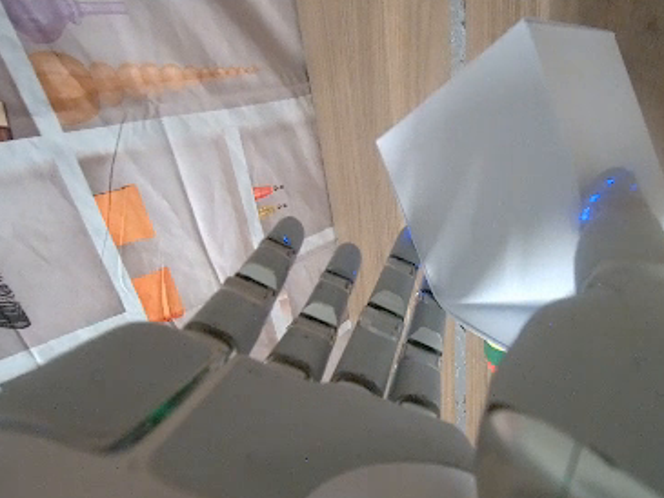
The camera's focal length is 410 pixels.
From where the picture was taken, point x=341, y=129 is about 52cm away.
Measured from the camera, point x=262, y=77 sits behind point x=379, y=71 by 9cm.
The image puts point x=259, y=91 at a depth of 51cm.
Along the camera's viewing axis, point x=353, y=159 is 52cm out.
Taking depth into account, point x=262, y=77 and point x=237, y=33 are 5cm apart.
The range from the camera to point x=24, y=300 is 45cm.
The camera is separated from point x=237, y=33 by 49cm.
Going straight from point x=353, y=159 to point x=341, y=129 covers 4cm.
